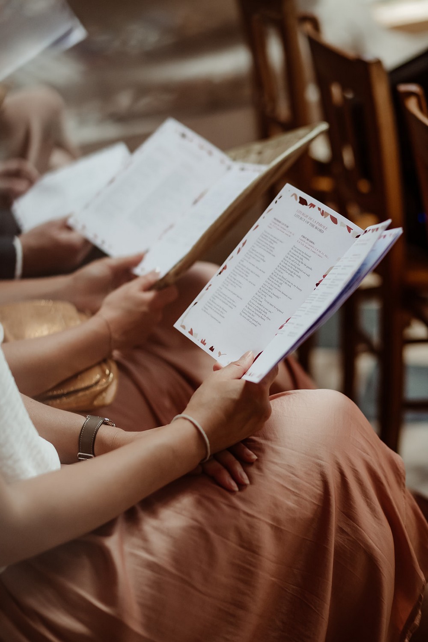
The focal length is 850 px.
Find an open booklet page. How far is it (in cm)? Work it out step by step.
Position in the image: (274, 279)
Endpoints: (203, 349), (338, 215)
Span in the image = √((338 - 203)² + (349 - 215)²) = 190 px
Real span ≈ 19.3 cm
Distance = focal length × real span / span in the image = 850 × 19.3 / 190 = 86.3 cm
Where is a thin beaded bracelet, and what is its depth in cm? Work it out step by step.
Position in the image: (200, 431)
Endpoints: (184, 414), (210, 456)
Span in the image = √((210 - 184)² + (456 - 414)²) = 49 px
Real span ≈ 4.8 cm
Distance = focal length × real span / span in the image = 850 × 4.8 / 49 = 83.3 cm
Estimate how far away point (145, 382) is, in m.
1.084
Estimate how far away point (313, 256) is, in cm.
84.9
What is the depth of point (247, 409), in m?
0.846
